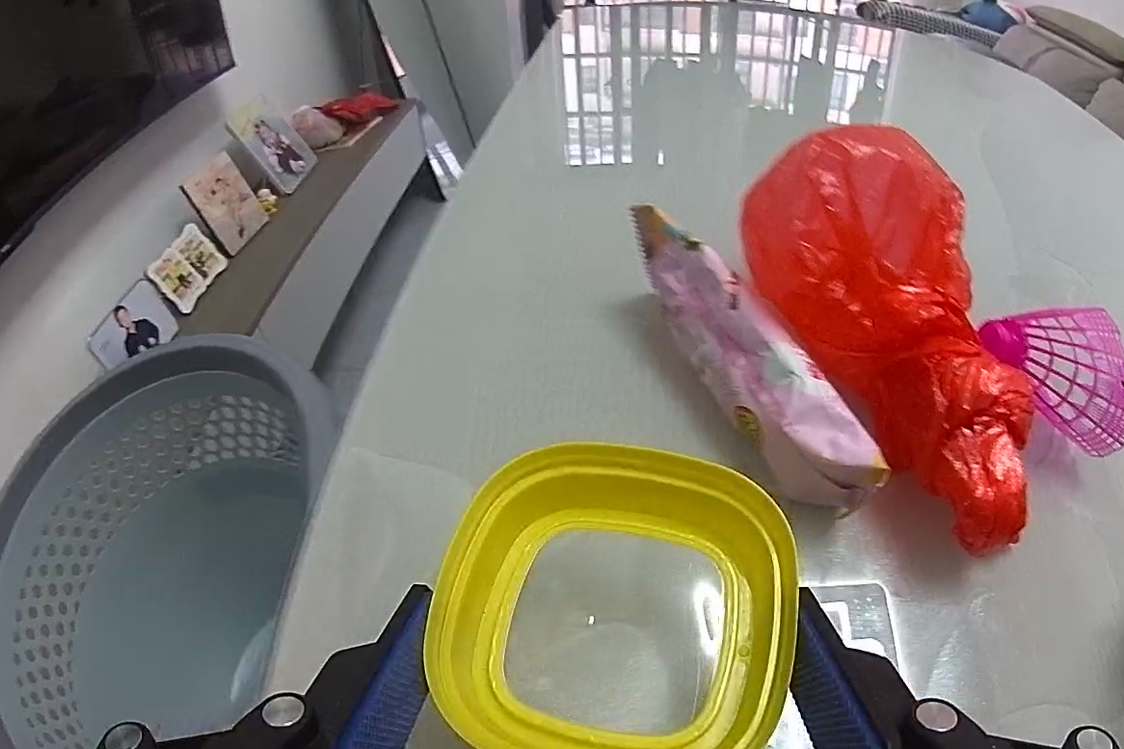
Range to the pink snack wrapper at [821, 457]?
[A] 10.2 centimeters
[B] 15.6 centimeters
B

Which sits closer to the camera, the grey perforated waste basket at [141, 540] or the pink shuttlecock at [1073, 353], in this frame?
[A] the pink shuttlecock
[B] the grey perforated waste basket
A

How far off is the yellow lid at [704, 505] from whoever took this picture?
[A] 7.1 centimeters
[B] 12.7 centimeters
B

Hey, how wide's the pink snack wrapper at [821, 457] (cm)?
3.0 centimeters.

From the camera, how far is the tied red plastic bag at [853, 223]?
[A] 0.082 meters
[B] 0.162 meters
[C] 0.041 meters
B

